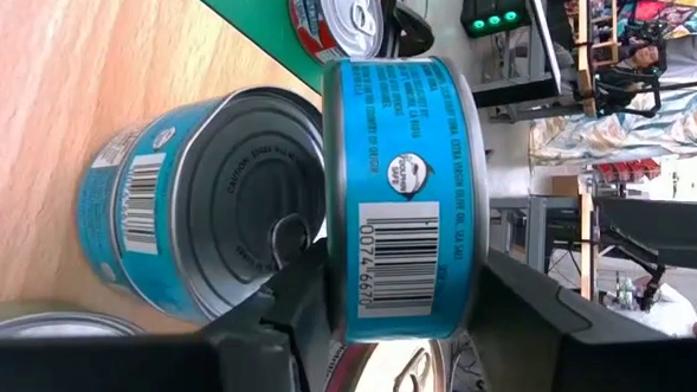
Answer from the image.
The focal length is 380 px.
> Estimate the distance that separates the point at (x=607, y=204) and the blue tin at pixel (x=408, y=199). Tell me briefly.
roughly 3464 millimeters
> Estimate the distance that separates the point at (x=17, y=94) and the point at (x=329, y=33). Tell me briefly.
roughly 204 millimeters
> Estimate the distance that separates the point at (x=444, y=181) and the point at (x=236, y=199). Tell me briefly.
roughly 69 millimeters
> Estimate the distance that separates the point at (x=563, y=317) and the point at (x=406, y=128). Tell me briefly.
roughly 46 millimeters
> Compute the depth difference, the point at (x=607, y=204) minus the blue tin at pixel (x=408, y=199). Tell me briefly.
Estimated 2840 millimeters.
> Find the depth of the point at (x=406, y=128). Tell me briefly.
Depth: 83 millimeters.
